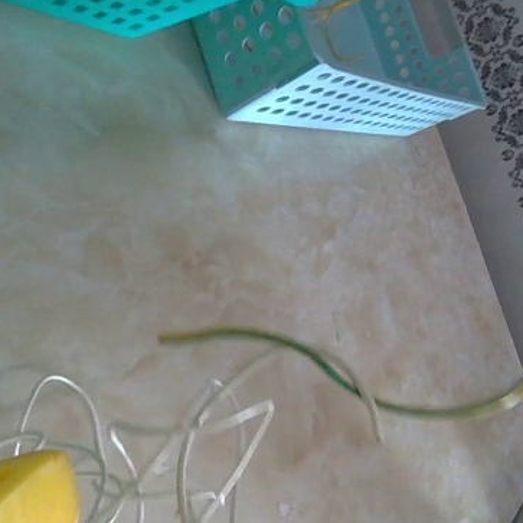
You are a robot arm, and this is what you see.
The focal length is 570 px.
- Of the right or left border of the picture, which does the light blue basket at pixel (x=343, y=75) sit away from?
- left
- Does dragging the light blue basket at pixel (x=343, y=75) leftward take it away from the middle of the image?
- no
